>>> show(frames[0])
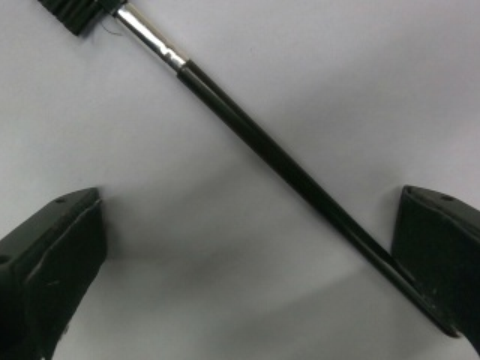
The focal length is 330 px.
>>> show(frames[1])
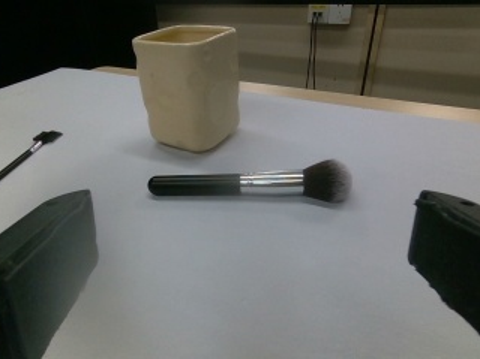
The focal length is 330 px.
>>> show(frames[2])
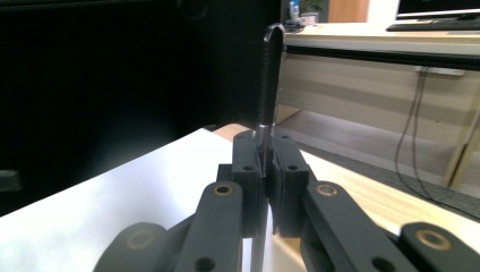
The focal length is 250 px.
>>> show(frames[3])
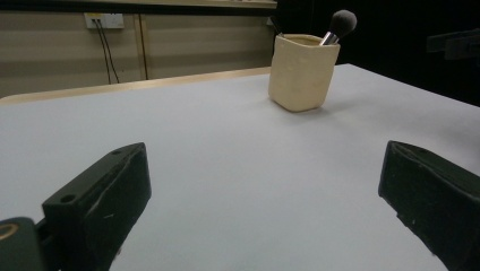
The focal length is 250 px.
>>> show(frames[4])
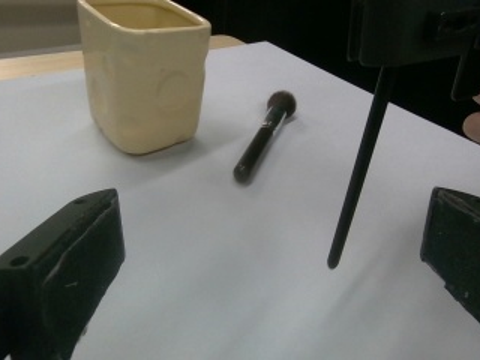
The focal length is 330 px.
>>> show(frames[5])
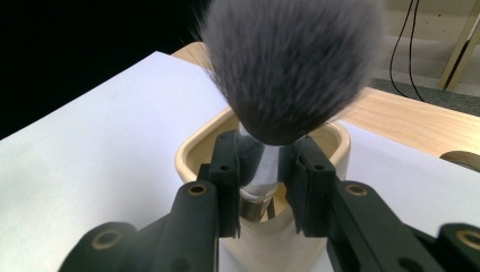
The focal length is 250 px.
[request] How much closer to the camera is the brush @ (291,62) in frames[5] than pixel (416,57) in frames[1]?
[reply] 126.1 cm
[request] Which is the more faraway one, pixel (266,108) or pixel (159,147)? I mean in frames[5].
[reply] Pixel (159,147)
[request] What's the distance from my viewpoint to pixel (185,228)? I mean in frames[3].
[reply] Around 20.3 cm
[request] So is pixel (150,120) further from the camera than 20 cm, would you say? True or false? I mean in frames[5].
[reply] True
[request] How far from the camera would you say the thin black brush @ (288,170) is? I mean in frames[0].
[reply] Around 9.2 cm
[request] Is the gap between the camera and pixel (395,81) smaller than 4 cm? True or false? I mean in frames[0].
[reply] False
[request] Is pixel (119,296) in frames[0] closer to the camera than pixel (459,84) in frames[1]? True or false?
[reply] True
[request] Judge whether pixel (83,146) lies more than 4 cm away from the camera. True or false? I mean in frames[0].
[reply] True
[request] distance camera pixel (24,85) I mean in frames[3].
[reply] Around 119.3 cm
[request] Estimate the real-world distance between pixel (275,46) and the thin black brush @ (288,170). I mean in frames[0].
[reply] Around 3.4 cm
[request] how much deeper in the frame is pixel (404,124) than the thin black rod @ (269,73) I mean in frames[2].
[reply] Around 118.1 cm
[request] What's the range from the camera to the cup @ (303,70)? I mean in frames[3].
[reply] Around 36.2 cm
